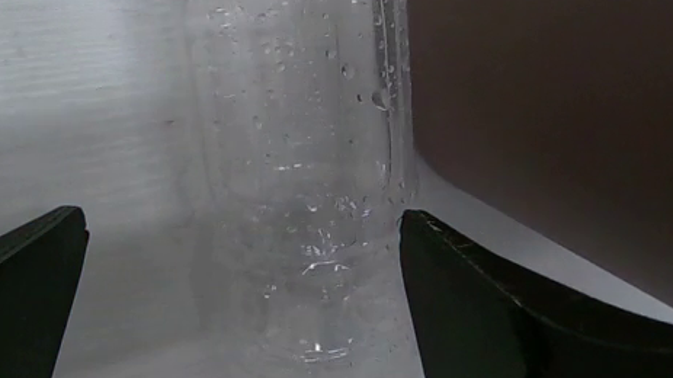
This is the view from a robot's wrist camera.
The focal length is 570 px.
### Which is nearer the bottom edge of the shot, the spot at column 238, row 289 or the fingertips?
The spot at column 238, row 289

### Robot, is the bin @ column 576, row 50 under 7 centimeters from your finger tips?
Nope

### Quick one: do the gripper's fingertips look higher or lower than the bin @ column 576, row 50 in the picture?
Lower

